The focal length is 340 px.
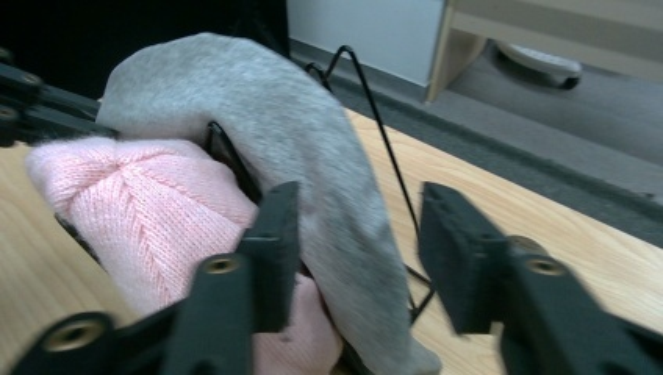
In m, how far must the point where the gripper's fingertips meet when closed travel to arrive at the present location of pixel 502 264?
0.050

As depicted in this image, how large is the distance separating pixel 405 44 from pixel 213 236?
140.0 cm

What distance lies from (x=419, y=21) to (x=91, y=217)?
1364 millimetres

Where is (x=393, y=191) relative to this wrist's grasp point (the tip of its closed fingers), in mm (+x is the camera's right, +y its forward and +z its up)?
(55, 238, 2)

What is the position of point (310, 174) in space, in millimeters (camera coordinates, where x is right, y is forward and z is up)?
(-8, 136, 5)

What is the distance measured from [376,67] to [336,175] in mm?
1475

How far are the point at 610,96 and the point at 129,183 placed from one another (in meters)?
1.856

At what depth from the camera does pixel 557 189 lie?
1.103 meters

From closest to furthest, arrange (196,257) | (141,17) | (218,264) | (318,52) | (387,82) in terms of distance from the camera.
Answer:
(218,264) → (196,257) → (141,17) → (387,82) → (318,52)

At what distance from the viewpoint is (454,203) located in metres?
0.088

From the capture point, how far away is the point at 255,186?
14.8 cm

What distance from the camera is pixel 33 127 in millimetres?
174

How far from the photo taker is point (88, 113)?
7.51 inches

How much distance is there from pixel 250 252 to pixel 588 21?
126.9cm

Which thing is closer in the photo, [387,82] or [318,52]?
[387,82]

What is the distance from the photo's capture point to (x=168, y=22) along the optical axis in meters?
1.282

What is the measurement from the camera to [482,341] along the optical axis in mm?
251

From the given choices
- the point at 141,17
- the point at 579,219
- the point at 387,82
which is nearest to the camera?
the point at 579,219

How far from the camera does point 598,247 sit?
11.87 inches

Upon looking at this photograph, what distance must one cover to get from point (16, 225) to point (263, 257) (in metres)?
0.395

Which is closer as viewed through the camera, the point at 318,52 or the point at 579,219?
the point at 579,219

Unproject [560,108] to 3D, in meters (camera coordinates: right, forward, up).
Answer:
(0.940, 1.380, 0.322)

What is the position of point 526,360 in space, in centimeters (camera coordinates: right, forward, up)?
(3.6, 6.3, -3.2)

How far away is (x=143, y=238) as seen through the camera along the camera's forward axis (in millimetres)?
98

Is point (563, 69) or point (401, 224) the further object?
point (563, 69)

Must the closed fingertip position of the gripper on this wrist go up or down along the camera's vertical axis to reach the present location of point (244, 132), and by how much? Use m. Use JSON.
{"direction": "up", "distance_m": 0.030}

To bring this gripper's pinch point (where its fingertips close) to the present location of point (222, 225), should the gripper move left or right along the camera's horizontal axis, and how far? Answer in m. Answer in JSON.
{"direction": "left", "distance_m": 0.043}
